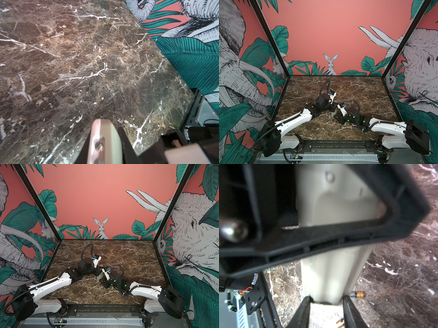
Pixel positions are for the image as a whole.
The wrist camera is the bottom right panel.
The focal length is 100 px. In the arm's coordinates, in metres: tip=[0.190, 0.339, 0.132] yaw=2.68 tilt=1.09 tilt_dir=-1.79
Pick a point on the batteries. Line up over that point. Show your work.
Batteries: pixel (357, 294)
Spot straight below the gripper: (324, 300)
Gap right in the picture ≈ 0.018 m
Gap up in the picture ≈ 0.017 m
Picture right, in the arm's axes = (cos(yaw), sin(yaw)) = (cos(2.68), sin(2.68)) = (-0.895, 0.445)
Picture up, in the arm's axes = (-sin(yaw), cos(yaw)) = (-0.445, -0.895)
Move = gap right · picture right + gap up · picture up = 0.018 · (-0.895, 0.445) + 0.017 · (-0.445, -0.895) = (-0.024, -0.007) m
New position = tip + move = (0.190, 0.339) + (-0.024, -0.007) = (0.166, 0.332) m
Length of the move = √((-0.024)² + (-0.007)²) = 0.025 m
Lined up before the move (within 0.02 m)? 0.025 ≥ 0.02, so no
